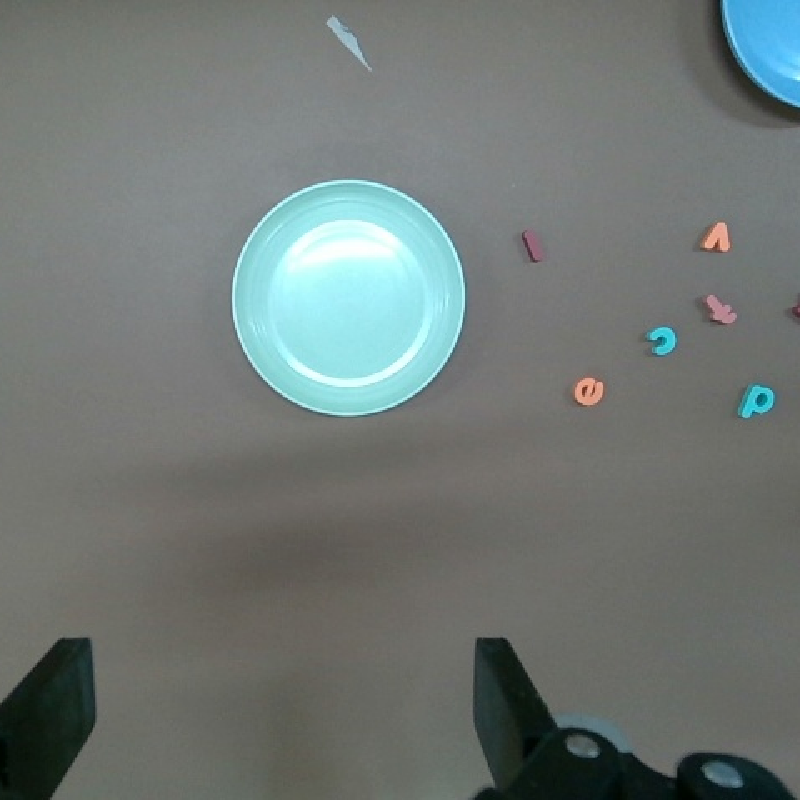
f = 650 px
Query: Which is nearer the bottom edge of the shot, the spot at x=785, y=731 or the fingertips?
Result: the spot at x=785, y=731
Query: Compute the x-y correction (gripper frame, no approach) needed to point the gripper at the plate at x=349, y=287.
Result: right: 2.9 cm, up: 13.1 cm
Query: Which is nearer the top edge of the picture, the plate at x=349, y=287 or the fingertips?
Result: the plate at x=349, y=287
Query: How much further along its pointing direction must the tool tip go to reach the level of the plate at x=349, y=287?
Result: about 41.2 cm
